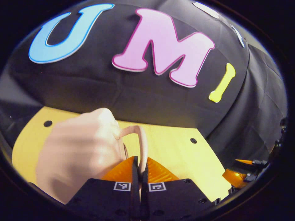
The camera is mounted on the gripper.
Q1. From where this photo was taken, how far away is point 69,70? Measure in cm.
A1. 27.2

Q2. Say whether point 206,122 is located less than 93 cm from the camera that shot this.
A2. Yes.

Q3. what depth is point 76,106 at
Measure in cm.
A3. 44.1

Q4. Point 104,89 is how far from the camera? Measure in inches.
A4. 15.1

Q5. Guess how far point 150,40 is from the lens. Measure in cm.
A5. 27.4

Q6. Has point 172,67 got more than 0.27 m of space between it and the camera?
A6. Yes.

